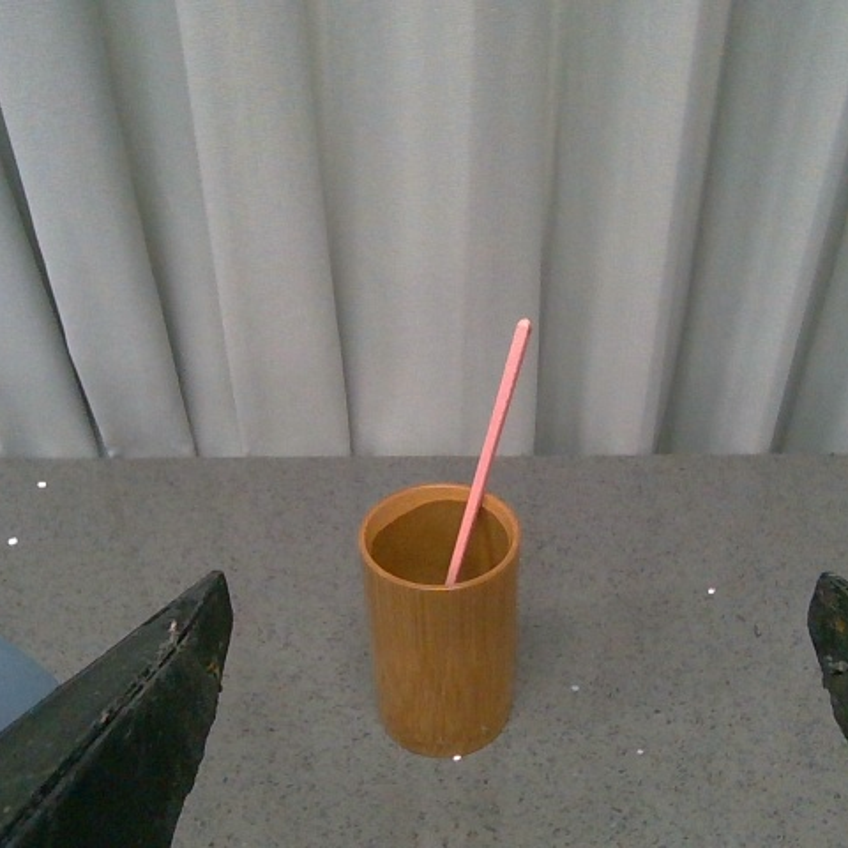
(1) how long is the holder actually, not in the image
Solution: 14.6 centimeters
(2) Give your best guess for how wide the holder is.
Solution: 7.4 centimeters
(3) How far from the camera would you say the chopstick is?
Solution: 36.8 centimeters
